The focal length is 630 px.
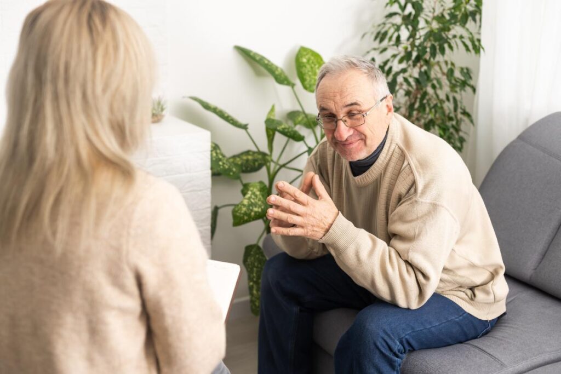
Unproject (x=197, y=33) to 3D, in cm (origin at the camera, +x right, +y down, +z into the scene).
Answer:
(-33, -60, 248)

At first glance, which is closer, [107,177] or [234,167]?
[107,177]

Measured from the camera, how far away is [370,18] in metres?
2.85

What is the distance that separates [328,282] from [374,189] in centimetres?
32

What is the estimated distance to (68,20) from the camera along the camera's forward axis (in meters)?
0.90

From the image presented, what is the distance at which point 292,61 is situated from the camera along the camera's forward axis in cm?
271

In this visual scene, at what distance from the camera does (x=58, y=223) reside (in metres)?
0.90

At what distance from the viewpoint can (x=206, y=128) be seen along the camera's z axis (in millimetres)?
2600

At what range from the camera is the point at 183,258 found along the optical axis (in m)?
0.95

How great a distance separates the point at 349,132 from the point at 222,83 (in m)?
0.99

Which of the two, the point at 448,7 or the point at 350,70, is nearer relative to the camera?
the point at 350,70

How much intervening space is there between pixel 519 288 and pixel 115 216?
1.53 metres

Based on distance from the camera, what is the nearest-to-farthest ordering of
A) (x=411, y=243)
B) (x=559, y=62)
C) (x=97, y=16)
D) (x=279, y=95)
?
(x=97, y=16)
(x=411, y=243)
(x=559, y=62)
(x=279, y=95)

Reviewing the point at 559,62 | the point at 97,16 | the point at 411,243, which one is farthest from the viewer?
the point at 559,62

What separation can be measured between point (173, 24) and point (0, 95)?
27.1 inches

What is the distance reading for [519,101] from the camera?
247 centimetres

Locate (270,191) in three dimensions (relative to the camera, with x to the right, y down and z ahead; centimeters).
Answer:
(-4, 2, 266)

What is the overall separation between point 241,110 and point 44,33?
1.77 meters

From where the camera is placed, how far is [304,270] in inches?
76.2

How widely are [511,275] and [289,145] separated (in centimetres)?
113

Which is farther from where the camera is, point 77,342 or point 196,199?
point 196,199

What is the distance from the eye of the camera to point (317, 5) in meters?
2.71

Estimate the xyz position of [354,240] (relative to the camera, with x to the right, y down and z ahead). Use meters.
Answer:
(0.19, 0.14, 1.63)
